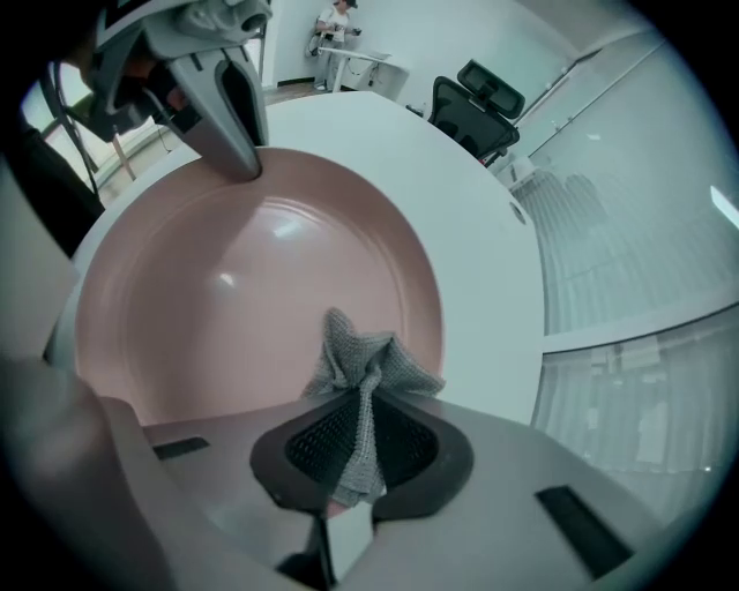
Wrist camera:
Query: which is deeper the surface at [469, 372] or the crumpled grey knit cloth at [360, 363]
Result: The surface at [469, 372].
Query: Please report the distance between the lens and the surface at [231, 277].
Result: 100 mm.
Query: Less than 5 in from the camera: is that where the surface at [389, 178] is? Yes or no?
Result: No.
